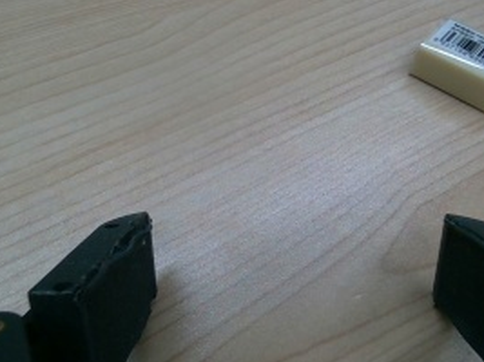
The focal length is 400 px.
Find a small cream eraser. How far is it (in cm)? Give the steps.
Position in the image: (468, 62)
Edge pixels: (451, 95), (481, 35)
Apparent span = sqrt((481 - 451)**2 + (95 - 35)**2) = 67 px
Real span ~ 2.2 cm
Depth = focal length * real span / apparent span = 400 * 2.2 / 67 = 13.1 cm
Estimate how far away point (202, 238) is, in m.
0.113
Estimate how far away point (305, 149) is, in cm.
12.9
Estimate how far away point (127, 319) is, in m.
0.076
